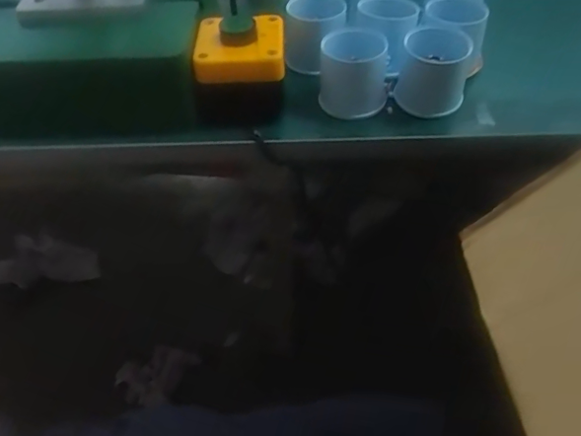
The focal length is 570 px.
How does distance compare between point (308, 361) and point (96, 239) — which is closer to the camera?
point (308, 361)

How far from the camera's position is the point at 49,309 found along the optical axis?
4.048 ft

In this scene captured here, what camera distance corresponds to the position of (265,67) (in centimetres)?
41.1

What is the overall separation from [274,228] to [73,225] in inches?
24.27

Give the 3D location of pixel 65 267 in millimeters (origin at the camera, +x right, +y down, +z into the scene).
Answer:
(-508, 112, 1283)

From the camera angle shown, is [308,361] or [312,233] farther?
[312,233]

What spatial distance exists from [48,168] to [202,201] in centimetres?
46.8

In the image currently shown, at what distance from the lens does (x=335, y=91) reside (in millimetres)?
467

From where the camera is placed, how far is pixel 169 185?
1.495 metres

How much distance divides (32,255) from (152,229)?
34.9 centimetres

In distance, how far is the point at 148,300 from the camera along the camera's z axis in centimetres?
122.4

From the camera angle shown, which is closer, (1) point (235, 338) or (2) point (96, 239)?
(1) point (235, 338)

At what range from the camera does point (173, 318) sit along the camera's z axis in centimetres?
119.5

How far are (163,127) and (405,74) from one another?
197mm

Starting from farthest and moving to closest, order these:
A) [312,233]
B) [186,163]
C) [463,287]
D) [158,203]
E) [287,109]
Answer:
[158,203] → [312,233] → [463,287] → [186,163] → [287,109]

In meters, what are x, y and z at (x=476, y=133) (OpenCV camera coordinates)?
(0.146, -0.066, 0.445)

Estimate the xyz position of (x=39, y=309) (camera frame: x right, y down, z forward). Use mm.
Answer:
(-548, 200, 1242)

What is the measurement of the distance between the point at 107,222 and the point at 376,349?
0.857 m

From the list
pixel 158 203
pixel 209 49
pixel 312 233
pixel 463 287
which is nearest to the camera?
pixel 209 49

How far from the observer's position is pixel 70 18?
45.0cm

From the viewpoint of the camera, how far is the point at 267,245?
4.675 feet

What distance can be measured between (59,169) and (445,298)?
108.5cm

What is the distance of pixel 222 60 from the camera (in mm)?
425
